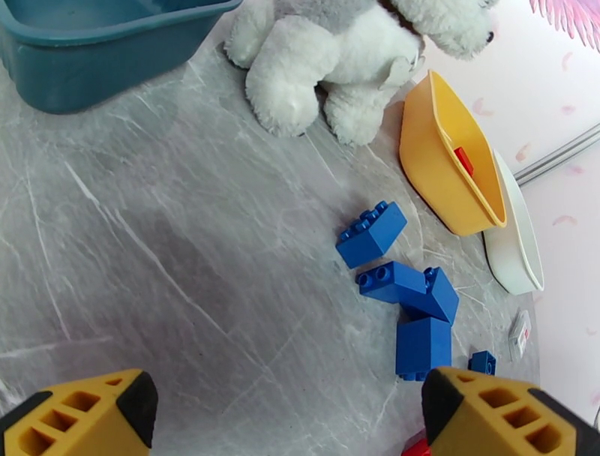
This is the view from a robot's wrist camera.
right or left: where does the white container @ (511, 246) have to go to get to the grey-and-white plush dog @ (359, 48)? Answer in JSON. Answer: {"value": "left"}
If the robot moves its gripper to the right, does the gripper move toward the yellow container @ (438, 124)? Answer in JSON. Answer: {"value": true}
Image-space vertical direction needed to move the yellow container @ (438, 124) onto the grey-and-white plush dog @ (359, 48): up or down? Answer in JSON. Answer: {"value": "up"}
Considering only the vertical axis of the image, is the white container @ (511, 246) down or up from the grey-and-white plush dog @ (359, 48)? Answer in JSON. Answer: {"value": "down"}
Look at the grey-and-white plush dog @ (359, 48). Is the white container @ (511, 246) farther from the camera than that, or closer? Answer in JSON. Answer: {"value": "farther"}
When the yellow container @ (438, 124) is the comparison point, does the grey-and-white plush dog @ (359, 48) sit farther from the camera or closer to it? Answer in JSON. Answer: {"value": "closer"}
